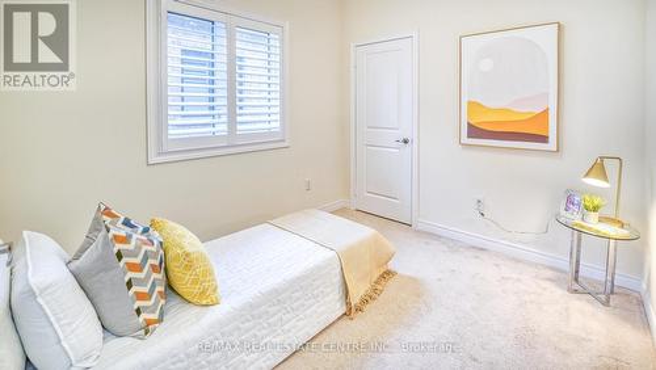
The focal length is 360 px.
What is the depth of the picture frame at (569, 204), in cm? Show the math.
Endpoints: (571, 189), (571, 219)
Real size ~ 22.2 cm
Apparent size = 219 - 189 = 30 px
Distance = focal length * real size / apparent size = 360 * 22.2 / 30 = 266.4 cm
